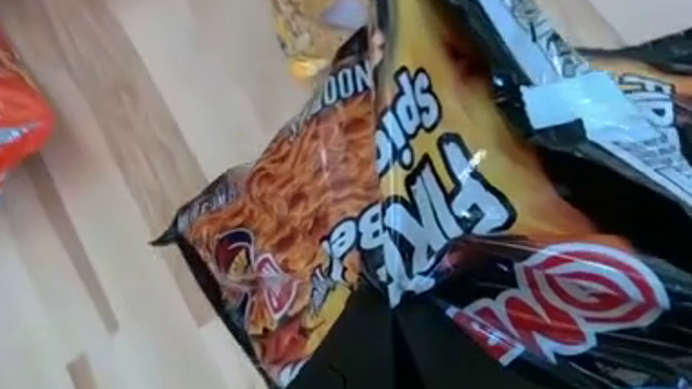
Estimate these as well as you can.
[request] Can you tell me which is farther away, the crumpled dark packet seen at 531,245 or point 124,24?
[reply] Point 124,24
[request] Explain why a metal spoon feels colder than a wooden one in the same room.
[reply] Metal conducts heat away from your hand faster than wood does.
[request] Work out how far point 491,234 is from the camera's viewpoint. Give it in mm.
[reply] About 102 millimeters
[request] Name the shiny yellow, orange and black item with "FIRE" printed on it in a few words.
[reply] A packet of spicy noodles
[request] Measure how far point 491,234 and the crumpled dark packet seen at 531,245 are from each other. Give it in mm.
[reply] About 7 millimeters
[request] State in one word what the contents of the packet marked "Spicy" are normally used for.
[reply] Eating
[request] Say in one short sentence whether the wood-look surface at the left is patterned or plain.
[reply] It is patterned with light and darker wood-toned strips.
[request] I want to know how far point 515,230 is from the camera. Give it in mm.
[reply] About 102 millimeters
